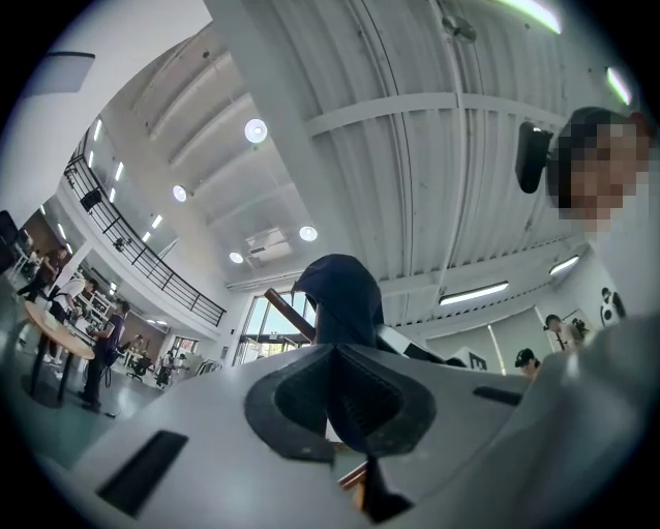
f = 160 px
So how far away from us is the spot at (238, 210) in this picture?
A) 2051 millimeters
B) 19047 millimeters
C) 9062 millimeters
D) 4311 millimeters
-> D
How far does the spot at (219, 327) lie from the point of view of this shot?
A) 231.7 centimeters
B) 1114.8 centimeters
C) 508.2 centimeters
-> C
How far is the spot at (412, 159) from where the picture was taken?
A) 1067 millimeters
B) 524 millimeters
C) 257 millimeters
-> A
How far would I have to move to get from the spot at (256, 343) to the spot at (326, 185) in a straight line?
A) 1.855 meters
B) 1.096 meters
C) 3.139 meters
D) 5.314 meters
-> D
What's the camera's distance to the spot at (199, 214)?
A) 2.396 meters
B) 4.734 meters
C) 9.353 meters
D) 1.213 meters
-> B
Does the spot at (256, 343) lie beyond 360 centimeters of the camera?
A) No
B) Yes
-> B
